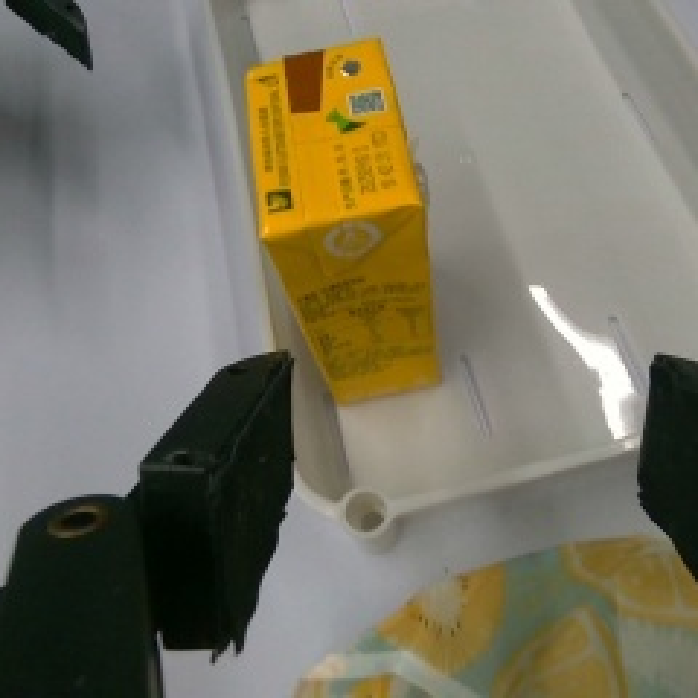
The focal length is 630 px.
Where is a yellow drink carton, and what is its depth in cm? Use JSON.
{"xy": [341, 202], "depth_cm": 15.5}
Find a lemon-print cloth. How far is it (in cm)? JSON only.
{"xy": [586, 618], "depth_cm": 15.2}
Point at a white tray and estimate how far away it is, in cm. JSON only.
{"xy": [626, 239], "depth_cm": 27.7}
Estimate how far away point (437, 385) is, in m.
0.25
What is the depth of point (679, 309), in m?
0.26
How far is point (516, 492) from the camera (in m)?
0.23
